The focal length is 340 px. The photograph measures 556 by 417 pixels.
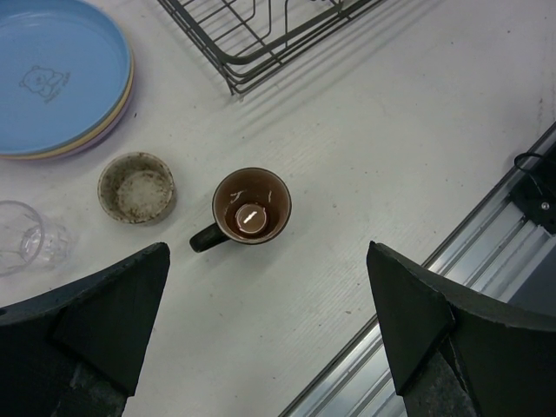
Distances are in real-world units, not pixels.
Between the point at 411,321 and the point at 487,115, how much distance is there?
42.2cm

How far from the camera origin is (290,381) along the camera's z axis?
0.34 meters

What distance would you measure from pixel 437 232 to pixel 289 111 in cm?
22.2

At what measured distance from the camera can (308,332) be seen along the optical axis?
0.35 meters

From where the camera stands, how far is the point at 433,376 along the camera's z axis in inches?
3.69

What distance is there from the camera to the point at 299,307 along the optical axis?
1.165 ft

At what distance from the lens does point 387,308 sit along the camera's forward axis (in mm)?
126

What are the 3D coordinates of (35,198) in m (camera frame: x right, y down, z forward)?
(-0.260, -0.013, 0.351)

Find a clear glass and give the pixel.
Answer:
[22,234]

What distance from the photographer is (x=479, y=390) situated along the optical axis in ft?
0.24

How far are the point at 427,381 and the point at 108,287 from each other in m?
0.10

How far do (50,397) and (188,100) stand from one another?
1.189 feet

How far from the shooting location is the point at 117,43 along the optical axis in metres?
0.37

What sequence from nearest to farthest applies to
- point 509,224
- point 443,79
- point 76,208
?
point 76,208, point 509,224, point 443,79

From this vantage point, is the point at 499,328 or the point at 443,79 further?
the point at 443,79

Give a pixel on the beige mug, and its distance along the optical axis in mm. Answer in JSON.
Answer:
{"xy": [136, 187], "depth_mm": 358}

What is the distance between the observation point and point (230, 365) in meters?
0.34

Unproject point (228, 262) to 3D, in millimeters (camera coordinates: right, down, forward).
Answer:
(-58, 54, 357)

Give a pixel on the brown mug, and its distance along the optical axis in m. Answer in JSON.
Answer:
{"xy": [252, 206], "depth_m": 0.365}

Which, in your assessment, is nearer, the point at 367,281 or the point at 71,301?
the point at 71,301
